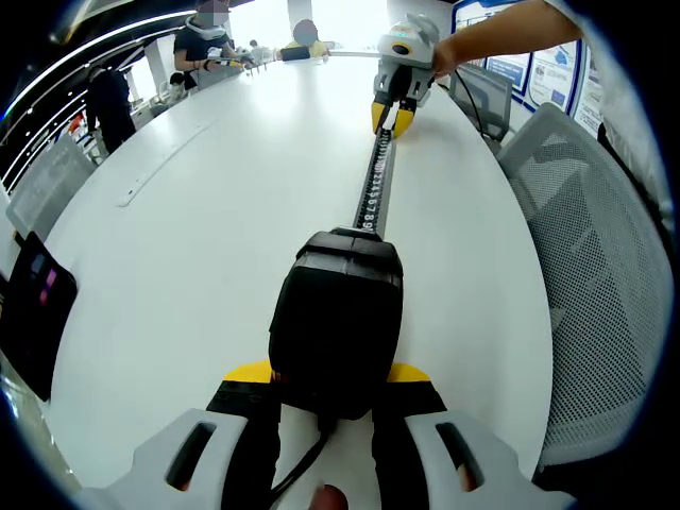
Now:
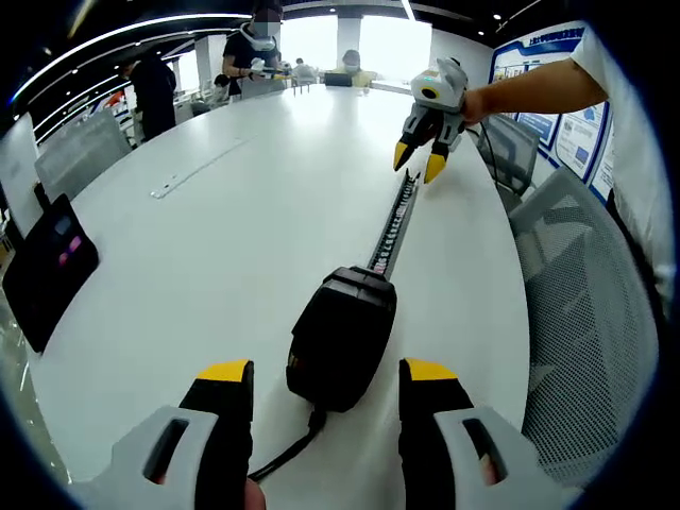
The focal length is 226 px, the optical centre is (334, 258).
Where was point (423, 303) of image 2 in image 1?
[423, 263]
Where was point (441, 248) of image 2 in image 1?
[432, 199]
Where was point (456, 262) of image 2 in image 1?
[451, 213]
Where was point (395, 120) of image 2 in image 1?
[360, 81]
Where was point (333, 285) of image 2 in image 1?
[310, 260]
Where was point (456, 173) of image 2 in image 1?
[434, 123]
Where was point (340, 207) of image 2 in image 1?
[313, 172]
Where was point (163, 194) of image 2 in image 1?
[128, 201]
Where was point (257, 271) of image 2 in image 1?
[232, 259]
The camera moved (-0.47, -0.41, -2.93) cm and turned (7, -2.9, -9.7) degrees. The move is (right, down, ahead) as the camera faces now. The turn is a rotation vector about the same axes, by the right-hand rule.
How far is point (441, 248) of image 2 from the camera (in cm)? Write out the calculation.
Match in image 1: (432, 199)
Lens distortion: too large to triangulate
Depth ≈ 25.7 cm
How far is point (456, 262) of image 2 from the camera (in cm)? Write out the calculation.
Match in image 1: (451, 213)
Lens distortion: too large to triangulate
Depth ≈ 24.3 cm
